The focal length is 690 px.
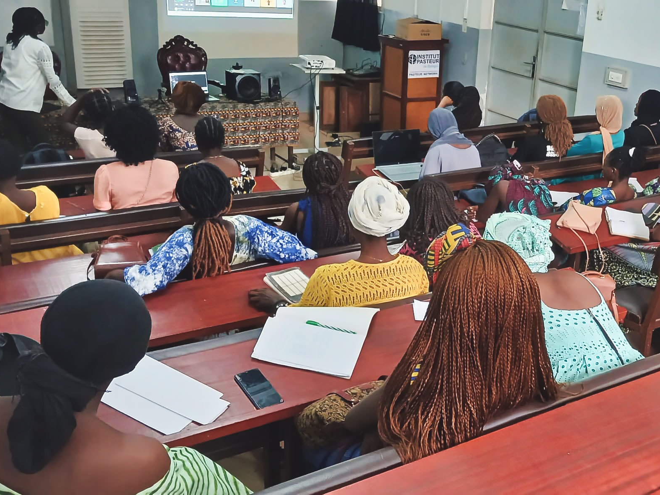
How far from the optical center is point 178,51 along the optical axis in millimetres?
6918

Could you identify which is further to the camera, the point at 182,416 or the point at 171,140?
the point at 171,140

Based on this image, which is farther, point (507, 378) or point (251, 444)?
point (251, 444)

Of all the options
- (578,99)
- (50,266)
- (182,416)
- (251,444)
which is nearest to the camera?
(182,416)

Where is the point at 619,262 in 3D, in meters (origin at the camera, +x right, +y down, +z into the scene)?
(1.30, 0.07, 3.07)

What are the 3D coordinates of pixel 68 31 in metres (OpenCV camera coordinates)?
(-2.57, -2.12, 6.90)

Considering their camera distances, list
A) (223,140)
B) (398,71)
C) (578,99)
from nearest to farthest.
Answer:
(223,140)
(578,99)
(398,71)

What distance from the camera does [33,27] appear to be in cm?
491

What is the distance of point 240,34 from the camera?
7.67m

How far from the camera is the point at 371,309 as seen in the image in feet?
6.79

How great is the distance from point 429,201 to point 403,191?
613 millimetres

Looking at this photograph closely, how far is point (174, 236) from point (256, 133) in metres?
4.25

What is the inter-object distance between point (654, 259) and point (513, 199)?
0.85 meters

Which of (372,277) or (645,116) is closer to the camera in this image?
(372,277)

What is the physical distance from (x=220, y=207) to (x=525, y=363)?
4.49ft

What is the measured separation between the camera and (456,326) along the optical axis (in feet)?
4.20

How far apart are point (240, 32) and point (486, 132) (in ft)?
12.7

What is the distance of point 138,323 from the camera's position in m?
1.11

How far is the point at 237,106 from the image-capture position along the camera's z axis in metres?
6.36

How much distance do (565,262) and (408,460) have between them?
2.15 m

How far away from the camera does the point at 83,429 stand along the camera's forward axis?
3.62ft

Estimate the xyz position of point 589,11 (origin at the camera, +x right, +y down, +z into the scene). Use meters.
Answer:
(2.08, -1.90, 5.51)

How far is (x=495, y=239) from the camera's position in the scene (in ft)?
8.02
